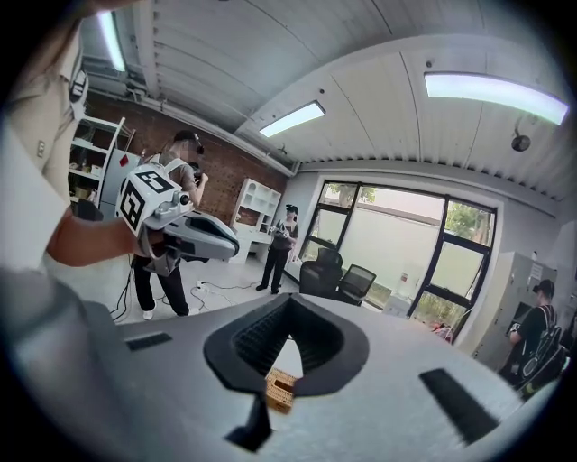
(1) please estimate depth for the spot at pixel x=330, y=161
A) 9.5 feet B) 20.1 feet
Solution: A) 9.5 feet
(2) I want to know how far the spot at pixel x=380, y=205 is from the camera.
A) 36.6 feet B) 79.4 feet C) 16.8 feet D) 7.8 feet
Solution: D) 7.8 feet
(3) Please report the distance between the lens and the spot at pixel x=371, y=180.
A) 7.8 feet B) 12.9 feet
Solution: A) 7.8 feet
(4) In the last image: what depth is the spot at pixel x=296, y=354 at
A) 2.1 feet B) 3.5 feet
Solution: B) 3.5 feet
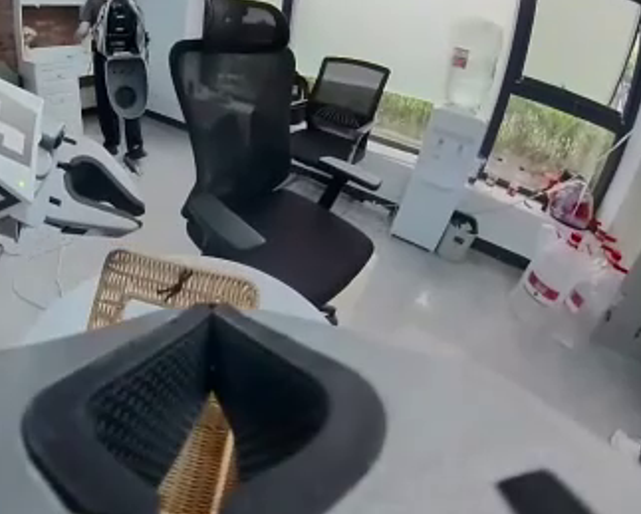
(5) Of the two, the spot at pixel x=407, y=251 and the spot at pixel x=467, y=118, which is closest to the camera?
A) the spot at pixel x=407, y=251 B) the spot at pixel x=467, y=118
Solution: B) the spot at pixel x=467, y=118
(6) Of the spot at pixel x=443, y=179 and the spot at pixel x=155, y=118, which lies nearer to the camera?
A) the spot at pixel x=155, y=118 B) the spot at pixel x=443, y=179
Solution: B) the spot at pixel x=443, y=179
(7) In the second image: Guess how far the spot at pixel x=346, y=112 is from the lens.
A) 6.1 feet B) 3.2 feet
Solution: A) 6.1 feet
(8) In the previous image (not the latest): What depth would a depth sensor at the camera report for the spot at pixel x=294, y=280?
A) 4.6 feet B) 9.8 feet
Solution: B) 9.8 feet
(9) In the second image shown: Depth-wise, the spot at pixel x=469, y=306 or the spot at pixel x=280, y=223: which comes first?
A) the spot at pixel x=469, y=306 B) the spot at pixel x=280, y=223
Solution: B) the spot at pixel x=280, y=223
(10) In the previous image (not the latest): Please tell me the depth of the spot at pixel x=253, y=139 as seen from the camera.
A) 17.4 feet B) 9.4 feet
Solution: B) 9.4 feet
